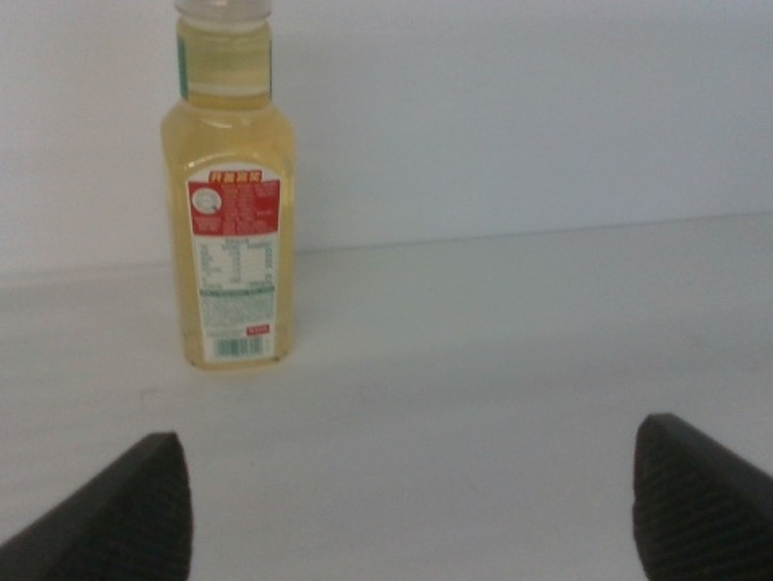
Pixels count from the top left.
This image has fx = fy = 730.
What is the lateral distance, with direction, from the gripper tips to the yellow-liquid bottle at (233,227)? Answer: 8.1 cm to the left
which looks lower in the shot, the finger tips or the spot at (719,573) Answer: the spot at (719,573)
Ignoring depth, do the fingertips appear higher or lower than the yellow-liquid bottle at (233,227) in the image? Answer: lower
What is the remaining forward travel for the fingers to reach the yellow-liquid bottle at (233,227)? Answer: around 24.0 cm
